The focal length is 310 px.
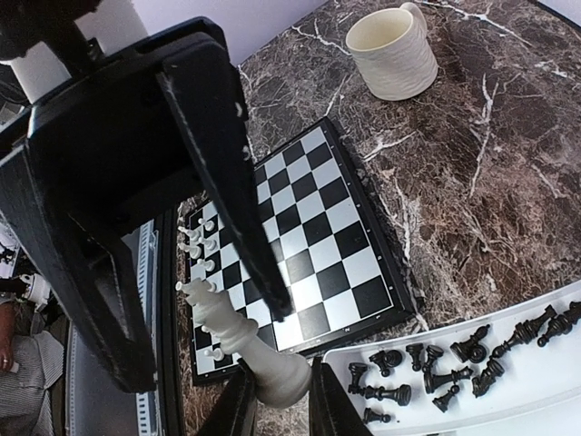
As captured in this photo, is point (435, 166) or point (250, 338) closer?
point (250, 338)

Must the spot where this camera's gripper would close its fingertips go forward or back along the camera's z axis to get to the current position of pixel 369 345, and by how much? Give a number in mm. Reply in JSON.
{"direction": "forward", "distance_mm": 140}

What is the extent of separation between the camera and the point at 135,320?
0.09 metres

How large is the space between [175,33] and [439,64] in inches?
14.78

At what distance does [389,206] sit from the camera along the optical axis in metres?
0.31

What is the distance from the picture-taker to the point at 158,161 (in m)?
0.12

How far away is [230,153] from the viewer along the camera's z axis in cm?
7.7

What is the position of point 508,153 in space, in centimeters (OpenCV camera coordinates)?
(22.7, -6.5, 25.0)

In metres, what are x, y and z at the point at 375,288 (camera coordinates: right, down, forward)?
(0.085, 0.063, 0.270)

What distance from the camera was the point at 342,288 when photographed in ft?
0.95

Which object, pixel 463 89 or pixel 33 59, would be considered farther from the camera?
pixel 463 89

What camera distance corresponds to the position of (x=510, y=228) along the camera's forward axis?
0.23 m

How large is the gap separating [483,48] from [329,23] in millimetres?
337

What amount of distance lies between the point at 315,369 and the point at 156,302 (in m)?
0.47

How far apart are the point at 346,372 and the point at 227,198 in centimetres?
24.2

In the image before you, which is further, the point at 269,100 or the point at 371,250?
the point at 269,100

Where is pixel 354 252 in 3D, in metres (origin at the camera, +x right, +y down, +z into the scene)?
(0.071, 0.033, 0.298)

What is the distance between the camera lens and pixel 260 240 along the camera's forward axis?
73 millimetres

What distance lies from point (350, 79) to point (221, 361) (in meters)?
0.43

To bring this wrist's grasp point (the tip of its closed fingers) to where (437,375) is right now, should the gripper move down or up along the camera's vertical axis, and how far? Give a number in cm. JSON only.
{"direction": "down", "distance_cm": 7.5}

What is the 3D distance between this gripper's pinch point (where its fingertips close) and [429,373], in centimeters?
18.1

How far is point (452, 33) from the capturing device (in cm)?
34.7

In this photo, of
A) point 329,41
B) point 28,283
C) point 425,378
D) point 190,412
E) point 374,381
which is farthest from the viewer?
point 28,283

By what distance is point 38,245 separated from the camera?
0.06 metres

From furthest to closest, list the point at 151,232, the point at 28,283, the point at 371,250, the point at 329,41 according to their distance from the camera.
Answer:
1. the point at 28,283
2. the point at 151,232
3. the point at 329,41
4. the point at 371,250

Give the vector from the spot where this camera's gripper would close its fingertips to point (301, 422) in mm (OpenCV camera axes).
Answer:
(19, 153, 173)

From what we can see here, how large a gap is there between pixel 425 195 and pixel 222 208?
0.887 ft
